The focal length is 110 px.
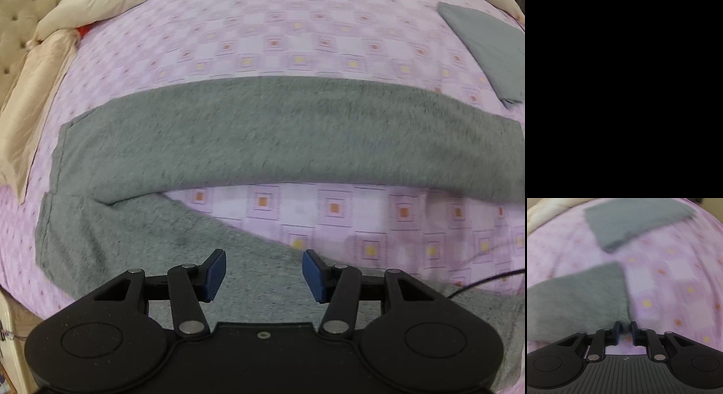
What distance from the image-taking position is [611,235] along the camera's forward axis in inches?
8.50

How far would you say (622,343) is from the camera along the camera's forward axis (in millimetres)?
139

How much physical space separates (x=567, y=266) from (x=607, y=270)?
100 mm

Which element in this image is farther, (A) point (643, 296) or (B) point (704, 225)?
(B) point (704, 225)

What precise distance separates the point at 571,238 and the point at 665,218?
24.0cm

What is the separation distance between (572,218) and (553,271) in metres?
0.25

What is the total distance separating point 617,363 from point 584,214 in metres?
0.42

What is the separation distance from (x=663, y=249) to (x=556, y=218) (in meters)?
0.52

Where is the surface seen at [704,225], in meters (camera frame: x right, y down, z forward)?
(0.195, -0.178, 0.193)

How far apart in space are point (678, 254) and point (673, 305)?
0.305 feet

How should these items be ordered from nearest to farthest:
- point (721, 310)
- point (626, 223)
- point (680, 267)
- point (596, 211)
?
point (721, 310) < point (680, 267) < point (626, 223) < point (596, 211)

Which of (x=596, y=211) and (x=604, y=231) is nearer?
(x=604, y=231)

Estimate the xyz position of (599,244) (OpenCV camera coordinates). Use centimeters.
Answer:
(-5.2, -10.6, 21.5)

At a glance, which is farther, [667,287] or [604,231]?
[604,231]

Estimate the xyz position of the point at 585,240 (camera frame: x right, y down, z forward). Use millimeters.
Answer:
(-91, -129, 235)

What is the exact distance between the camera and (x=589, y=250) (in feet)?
0.71

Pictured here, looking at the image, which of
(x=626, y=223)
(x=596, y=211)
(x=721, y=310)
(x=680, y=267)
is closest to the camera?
(x=721, y=310)

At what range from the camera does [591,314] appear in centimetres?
15.3

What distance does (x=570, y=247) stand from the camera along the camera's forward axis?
0.24 meters

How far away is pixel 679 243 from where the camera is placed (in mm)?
183

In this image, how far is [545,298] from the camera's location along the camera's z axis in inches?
6.92

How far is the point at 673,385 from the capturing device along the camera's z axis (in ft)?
0.12

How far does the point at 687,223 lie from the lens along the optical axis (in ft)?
0.66
